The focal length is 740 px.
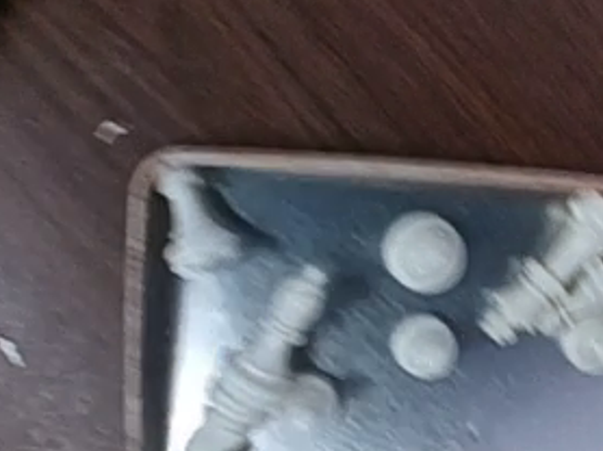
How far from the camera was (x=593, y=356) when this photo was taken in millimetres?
182

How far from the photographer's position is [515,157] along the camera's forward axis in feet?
0.635

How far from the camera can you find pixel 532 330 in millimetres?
185

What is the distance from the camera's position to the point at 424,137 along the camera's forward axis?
0.639ft

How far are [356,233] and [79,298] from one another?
7.9cm

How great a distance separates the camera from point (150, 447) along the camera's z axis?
0.196 m

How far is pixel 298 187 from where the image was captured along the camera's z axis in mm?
194

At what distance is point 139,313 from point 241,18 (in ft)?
0.275

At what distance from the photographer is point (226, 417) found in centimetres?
18.1

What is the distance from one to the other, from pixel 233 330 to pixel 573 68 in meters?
0.118

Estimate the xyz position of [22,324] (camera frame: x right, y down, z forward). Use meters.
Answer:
(-0.080, 0.026, 0.201)

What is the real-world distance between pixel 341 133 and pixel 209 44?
0.145 ft

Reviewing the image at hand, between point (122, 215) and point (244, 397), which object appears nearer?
point (244, 397)

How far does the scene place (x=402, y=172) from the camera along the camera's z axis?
7.40 inches

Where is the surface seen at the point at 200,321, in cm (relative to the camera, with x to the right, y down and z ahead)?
(-2.7, 2.5, 19.5)

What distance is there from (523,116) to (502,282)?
4.6cm

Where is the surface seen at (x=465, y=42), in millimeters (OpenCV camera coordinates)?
(43, -51, 194)

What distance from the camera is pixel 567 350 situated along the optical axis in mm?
187

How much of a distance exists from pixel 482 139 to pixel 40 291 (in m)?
0.130
